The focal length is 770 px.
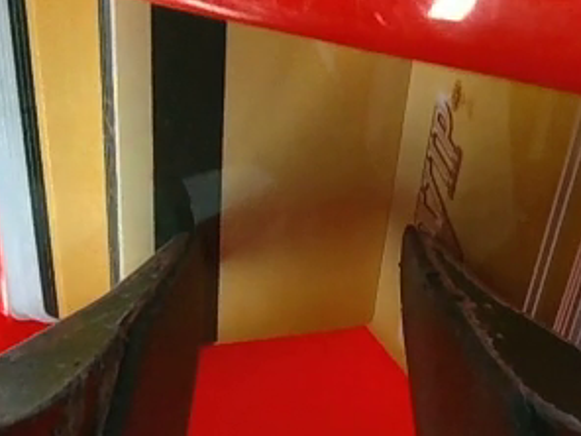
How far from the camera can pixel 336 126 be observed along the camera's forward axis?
145mm

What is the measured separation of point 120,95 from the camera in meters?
0.135

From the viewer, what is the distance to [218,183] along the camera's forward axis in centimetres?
14.8

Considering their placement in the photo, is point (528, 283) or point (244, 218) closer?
point (528, 283)

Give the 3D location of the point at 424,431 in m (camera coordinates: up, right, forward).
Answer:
(-0.032, 0.021, 0.120)

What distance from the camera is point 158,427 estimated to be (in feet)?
0.346

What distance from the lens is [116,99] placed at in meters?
0.135

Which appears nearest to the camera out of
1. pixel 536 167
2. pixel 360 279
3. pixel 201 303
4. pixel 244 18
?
pixel 244 18

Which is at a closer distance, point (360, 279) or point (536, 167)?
point (536, 167)

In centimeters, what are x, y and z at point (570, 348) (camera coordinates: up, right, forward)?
(-1.5, 3.3, 9.1)

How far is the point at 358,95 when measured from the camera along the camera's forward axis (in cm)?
14.2

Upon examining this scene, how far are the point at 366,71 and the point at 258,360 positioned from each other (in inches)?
2.65

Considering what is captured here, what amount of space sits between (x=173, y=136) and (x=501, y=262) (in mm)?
62

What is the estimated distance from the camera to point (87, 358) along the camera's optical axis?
0.088 meters

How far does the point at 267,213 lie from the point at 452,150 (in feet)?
0.131

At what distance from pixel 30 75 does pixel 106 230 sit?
0.112ft

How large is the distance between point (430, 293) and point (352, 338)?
0.204 ft

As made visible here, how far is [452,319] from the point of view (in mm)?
101

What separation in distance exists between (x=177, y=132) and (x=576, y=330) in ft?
0.249

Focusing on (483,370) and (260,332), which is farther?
(260,332)

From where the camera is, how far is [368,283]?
16.9 cm

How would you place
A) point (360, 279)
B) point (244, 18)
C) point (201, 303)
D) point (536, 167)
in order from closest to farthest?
point (244, 18)
point (536, 167)
point (201, 303)
point (360, 279)

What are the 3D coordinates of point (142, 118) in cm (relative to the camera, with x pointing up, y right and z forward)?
(1.8, -2.6, 13.8)
